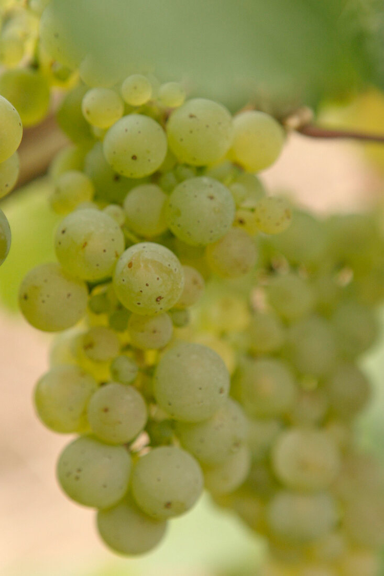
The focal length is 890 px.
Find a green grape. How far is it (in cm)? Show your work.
Position in the image: (190, 382)
Edge pixels: (189, 343), (193, 421)
Apparent size = √((193 - 189)² + (421 - 343)²) = 78 px
True size ≈ 1.5 cm
Distance from the camera = focal length × true size / apparent size = 890 × 1.5 / 78 = 17.1 cm
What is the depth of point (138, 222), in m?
0.17
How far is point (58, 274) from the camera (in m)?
0.17
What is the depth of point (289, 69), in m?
0.13
